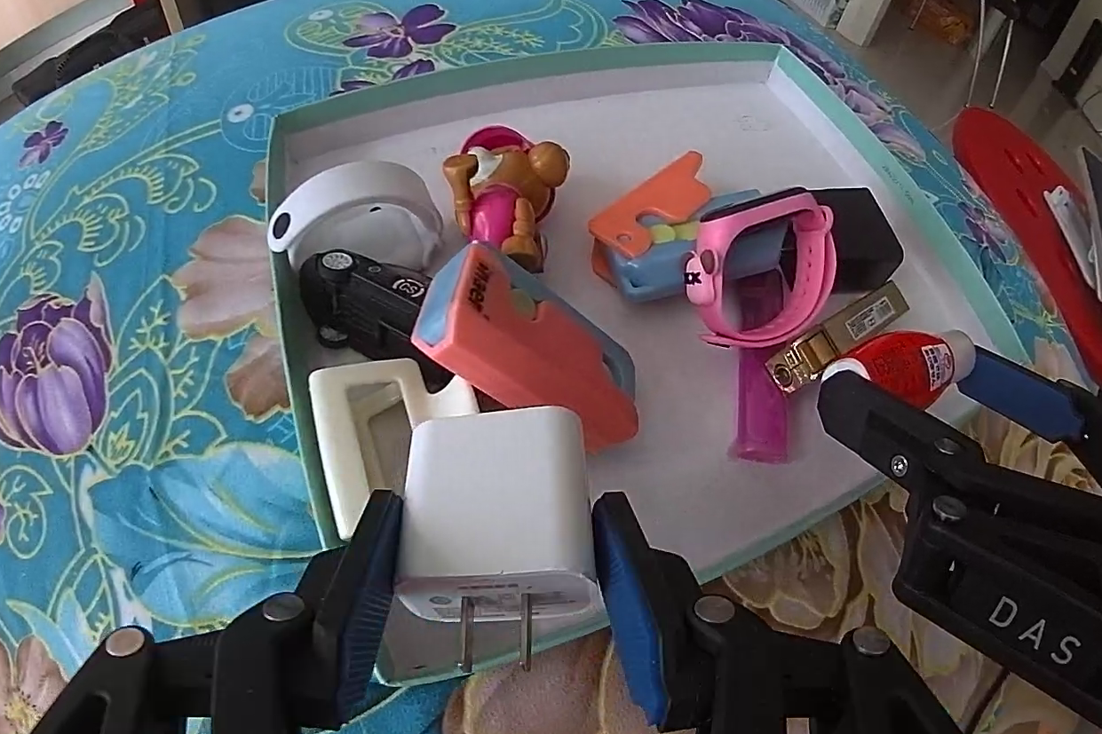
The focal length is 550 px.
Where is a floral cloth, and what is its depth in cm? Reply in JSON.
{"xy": [35, 442], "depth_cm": 17.1}
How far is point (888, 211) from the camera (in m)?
0.225
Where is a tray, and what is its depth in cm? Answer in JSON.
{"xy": [765, 126], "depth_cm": 25.7}
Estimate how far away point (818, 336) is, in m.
0.163
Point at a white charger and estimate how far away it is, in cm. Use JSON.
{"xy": [494, 542], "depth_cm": 10.0}
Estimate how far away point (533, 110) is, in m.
0.252
